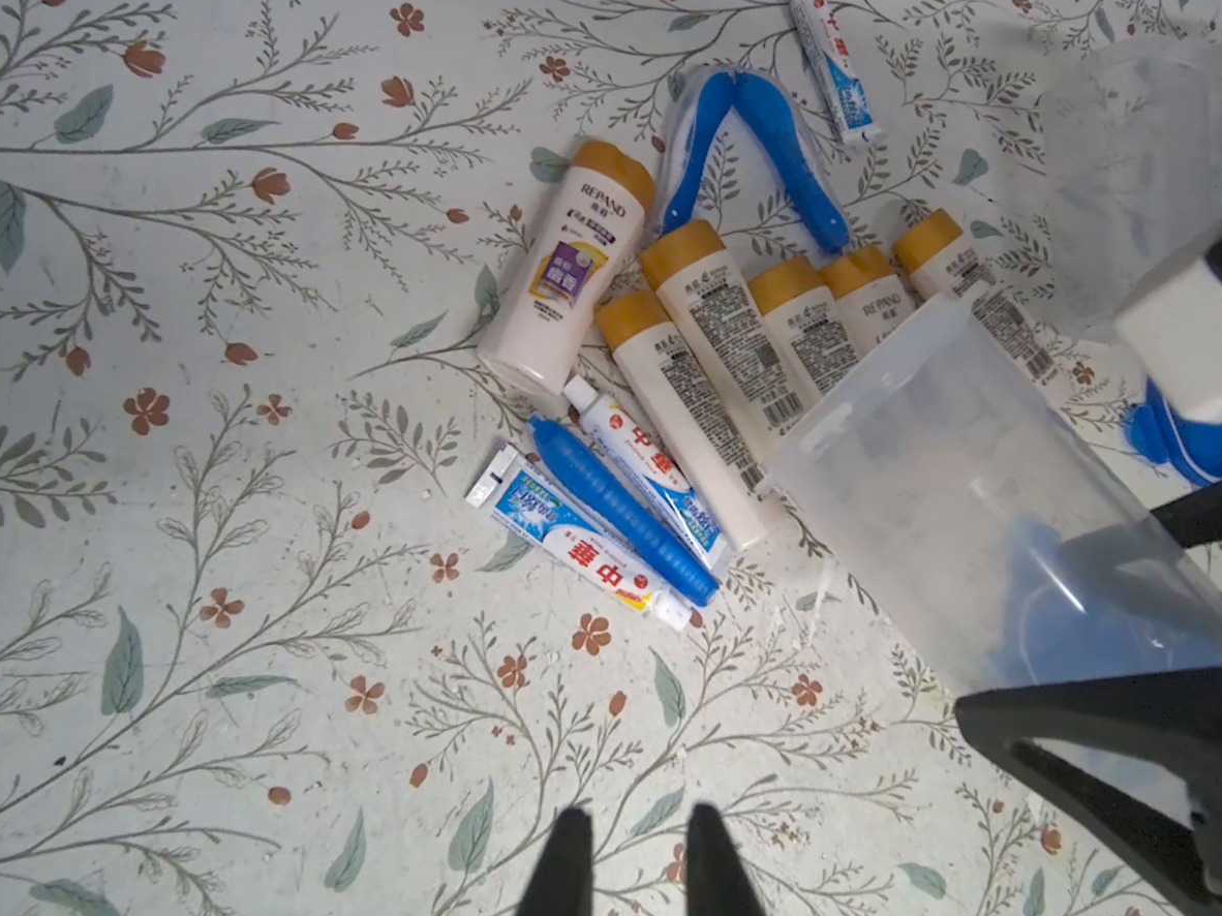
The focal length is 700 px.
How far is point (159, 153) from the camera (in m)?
0.295
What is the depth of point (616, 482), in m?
0.297
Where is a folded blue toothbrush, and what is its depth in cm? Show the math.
Pixel: (624, 516)
Opposite edges: (531, 423), (708, 600)
Span in pixels = sqrt((708 - 531)^2 + (600 - 423)^2) = 250 px
Real span: about 10.5 cm
Distance = focal length * real span / span in pixels = 700 * 10.5 / 250 = 29.4 cm
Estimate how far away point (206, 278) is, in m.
0.289
